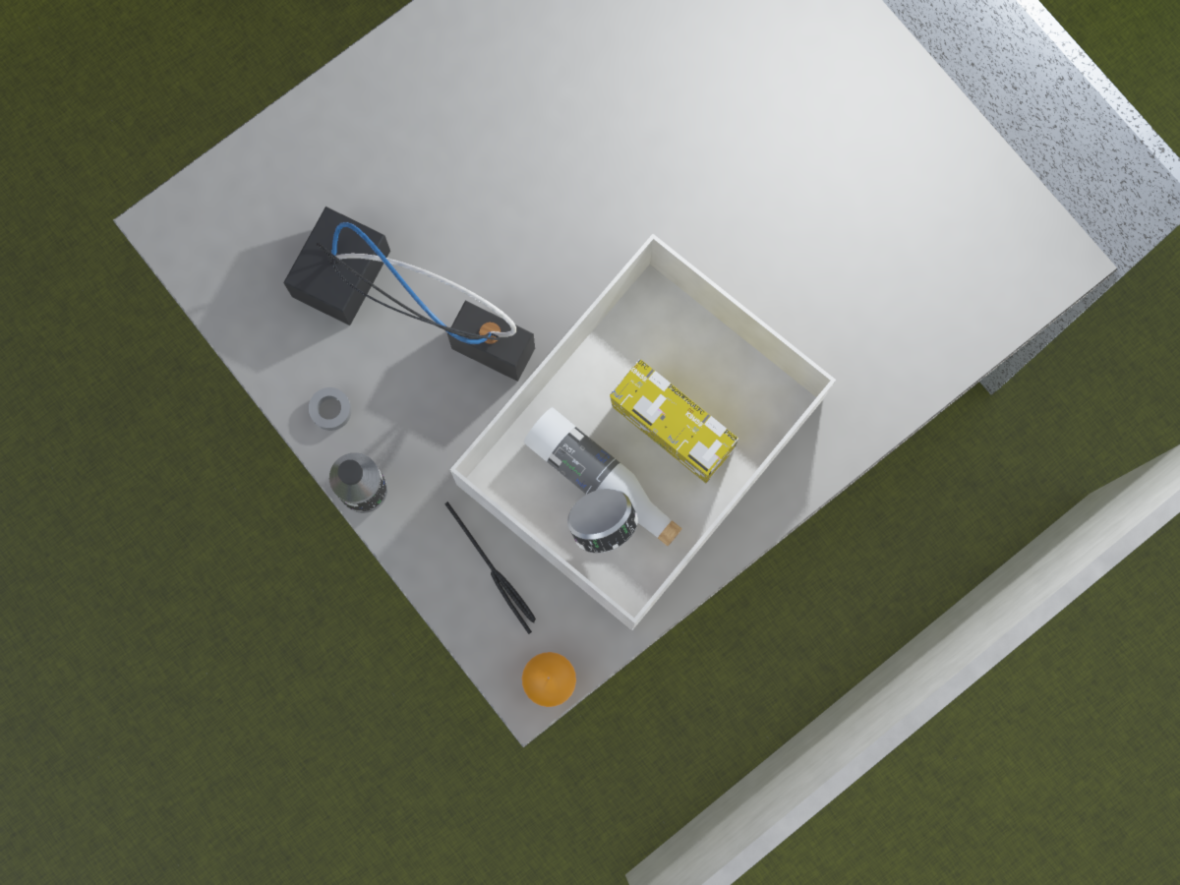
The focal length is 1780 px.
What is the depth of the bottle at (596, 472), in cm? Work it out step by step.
Actual size ≈ 23.1 cm
Endpoints: (536, 423), (675, 537)
Size in the image = sqrt((675 - 536)^2 + (537 - 423)^2) = 180 px
Depth = focal length * actual size / size in the image = 1780 * 23.1 / 180 = 228.4 cm
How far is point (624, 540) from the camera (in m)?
2.221
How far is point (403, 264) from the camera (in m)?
2.214
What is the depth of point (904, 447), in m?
3.150
